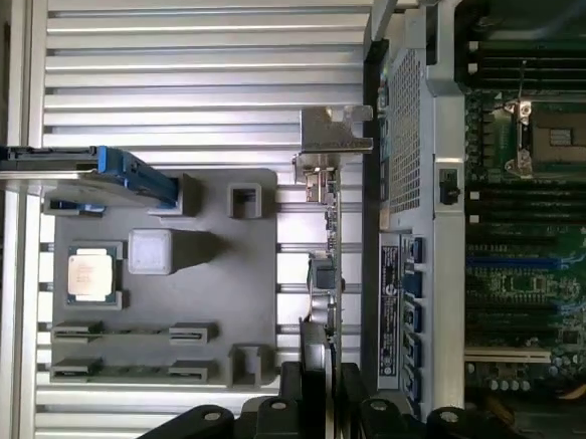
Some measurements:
Guess how far the surface at <86, 156> is from the lens. Measure in cm. Number only.

23.6

So how far away from us is the surface at <52, 13> in this picture in cm? Number only.

41.1

Please report the distance between the lens and the surface at <361, 396>. Measure in cm. Number only.

10.7

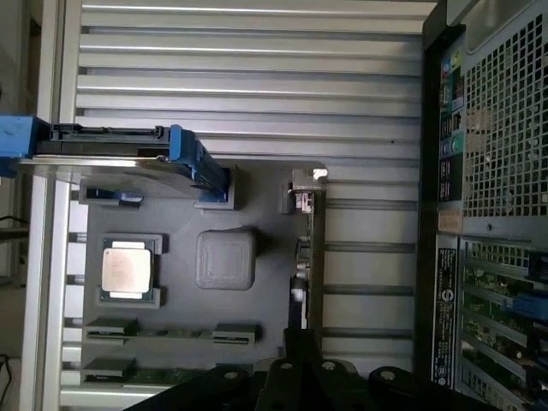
Guess how far the surface at <474, 296> is from the lens. Measure in cm. Number only.

27.0

So how far away from us is the surface at <163, 259> in this picture in cm? Number only.

30.5

Please report the distance between the lens and the surface at <513, 201>. Measure in cm. Number only.

20.3

